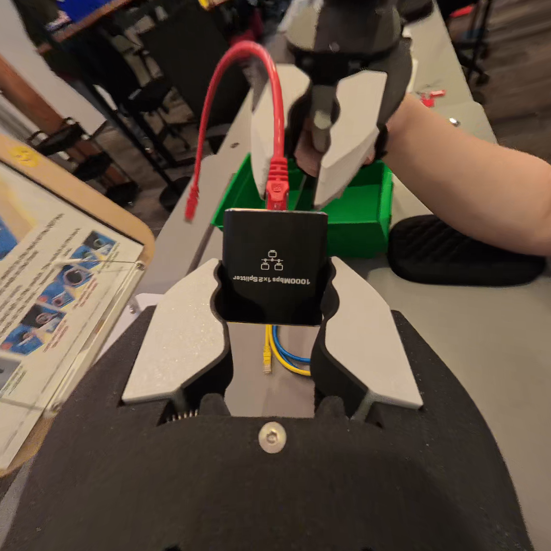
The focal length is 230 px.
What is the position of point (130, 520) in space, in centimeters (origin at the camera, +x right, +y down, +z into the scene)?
(-2.4, 4.1, 3.9)

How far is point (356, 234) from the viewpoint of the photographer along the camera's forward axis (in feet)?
1.116

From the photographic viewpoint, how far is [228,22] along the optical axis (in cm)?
347.8

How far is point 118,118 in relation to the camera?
155.0 centimetres

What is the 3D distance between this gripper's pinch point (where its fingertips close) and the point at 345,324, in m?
0.071

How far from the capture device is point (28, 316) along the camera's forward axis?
10.44 inches

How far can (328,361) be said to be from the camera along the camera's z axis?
70mm

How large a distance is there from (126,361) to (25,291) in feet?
1.032

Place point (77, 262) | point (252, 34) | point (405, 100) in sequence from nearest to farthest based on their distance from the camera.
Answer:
point (405, 100), point (77, 262), point (252, 34)

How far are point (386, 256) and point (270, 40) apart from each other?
523.7 centimetres

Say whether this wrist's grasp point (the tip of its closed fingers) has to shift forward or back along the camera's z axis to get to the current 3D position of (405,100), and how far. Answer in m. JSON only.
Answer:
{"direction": "forward", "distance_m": 0.089}

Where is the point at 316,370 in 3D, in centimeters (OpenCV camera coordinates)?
(1.3, 3.1, 7.4)

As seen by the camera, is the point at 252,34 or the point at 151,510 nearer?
the point at 151,510

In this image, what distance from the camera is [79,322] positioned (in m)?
0.294

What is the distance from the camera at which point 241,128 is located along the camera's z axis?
898 millimetres

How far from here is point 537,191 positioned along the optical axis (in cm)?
25.2

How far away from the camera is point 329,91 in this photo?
165 mm

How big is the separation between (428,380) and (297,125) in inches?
6.33

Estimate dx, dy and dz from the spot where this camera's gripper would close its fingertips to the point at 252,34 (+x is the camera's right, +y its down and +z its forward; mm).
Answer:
(-362, -3872, 3580)

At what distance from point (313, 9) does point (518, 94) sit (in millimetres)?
2200

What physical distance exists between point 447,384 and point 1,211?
0.424 m

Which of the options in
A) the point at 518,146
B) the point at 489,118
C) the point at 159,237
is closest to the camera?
the point at 159,237

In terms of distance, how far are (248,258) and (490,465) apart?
0.331 ft

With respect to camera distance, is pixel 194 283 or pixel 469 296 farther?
pixel 469 296

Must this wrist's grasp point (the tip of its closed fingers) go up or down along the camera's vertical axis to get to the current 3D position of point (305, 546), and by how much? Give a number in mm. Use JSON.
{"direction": "down", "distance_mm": 52}

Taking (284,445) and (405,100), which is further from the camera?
(405,100)

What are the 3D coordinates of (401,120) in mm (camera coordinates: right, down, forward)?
(129, -159, 237)
